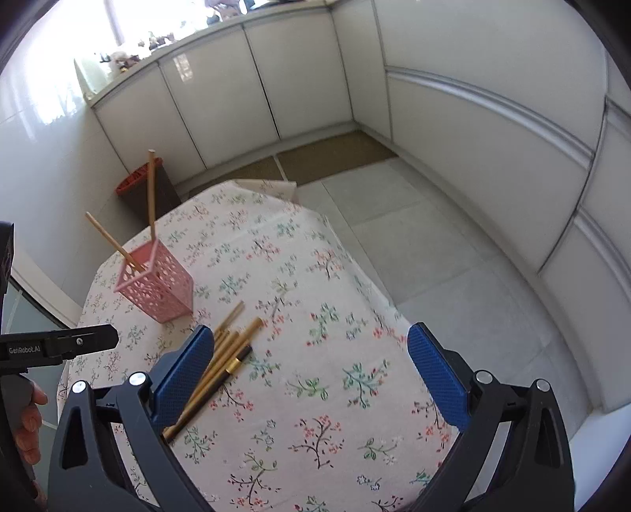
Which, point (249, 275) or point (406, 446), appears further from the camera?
point (249, 275)

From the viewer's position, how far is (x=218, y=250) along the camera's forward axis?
1.288 ft

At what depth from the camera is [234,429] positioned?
203 millimetres

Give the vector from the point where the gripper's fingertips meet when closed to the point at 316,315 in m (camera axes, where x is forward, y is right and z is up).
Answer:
(0.145, 0.005, -0.027)

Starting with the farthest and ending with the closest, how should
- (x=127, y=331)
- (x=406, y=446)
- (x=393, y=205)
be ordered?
1. (x=393, y=205)
2. (x=127, y=331)
3. (x=406, y=446)

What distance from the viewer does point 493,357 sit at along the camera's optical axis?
0.39 m

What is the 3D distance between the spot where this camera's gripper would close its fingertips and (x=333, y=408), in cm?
13.2

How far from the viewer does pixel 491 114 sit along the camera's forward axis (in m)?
0.35

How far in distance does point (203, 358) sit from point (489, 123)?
631 mm

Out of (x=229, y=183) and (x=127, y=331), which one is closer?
(x=127, y=331)

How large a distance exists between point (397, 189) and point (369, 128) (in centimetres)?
48.5

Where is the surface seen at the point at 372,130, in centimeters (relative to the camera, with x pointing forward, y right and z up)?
(105.0, 30.1, 63.7)

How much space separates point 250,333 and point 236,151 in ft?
3.53

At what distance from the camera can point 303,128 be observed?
1102mm

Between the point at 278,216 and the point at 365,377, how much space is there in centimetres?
29.5

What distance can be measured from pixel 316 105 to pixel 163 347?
1173 mm

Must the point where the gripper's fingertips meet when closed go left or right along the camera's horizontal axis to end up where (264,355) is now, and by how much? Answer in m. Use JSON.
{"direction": "left", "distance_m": 0.054}

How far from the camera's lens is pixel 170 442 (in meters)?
0.20

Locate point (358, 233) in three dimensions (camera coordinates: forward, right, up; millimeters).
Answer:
(705, 138, 78)

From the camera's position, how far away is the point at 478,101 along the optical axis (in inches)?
14.26

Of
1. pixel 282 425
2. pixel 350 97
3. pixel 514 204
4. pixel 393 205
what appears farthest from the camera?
pixel 350 97

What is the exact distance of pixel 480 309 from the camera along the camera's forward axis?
0.47 meters

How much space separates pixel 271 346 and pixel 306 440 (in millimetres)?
113

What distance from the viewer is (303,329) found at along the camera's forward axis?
267 millimetres

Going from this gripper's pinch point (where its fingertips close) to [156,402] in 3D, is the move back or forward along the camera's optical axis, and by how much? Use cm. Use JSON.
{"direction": "back", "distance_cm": 7.2}

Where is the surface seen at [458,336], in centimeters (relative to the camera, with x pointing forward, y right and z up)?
(44.6, 32.4, -16.9)

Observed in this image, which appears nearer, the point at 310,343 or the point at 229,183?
the point at 310,343
